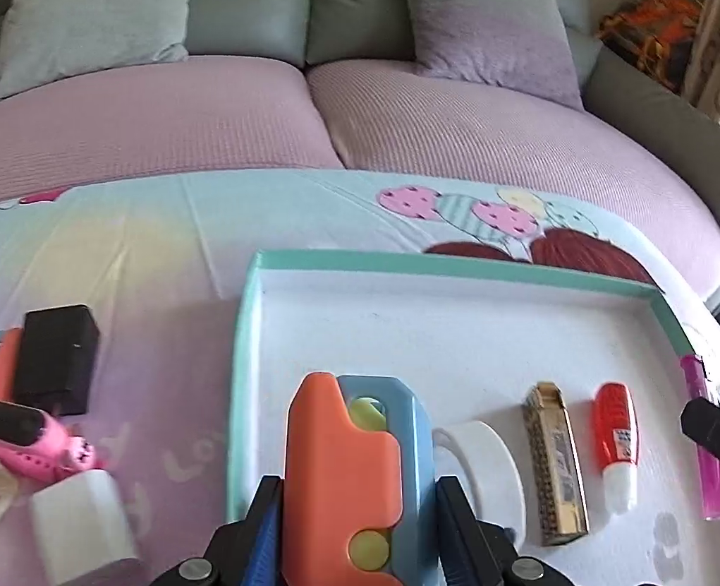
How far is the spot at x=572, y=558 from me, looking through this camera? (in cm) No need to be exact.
approx. 16 centimeters
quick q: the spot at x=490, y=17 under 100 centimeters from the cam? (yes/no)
yes
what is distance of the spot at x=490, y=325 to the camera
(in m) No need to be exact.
approx. 0.25 meters
